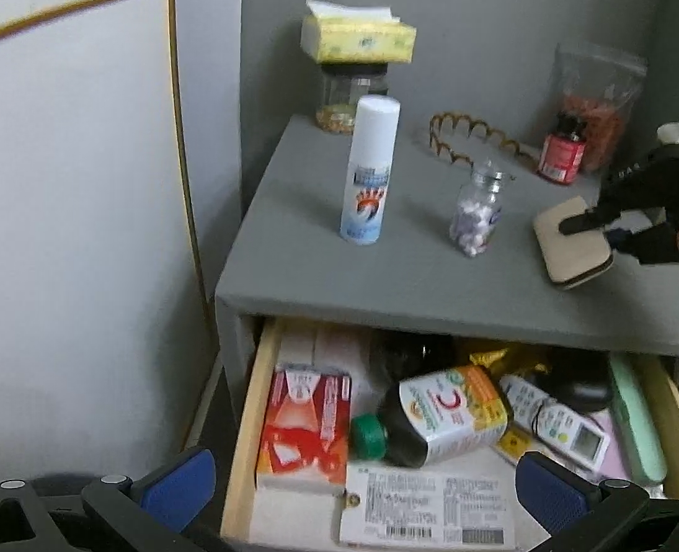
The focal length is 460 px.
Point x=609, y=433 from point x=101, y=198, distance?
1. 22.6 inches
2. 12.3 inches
1
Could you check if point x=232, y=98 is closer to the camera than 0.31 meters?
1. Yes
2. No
2
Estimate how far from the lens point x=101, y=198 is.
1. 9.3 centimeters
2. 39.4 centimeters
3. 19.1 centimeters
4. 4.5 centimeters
2
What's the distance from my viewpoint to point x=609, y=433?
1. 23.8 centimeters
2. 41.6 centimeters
2
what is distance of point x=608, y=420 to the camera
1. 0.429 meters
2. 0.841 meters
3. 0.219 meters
1
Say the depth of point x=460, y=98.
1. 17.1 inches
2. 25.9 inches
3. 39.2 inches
2
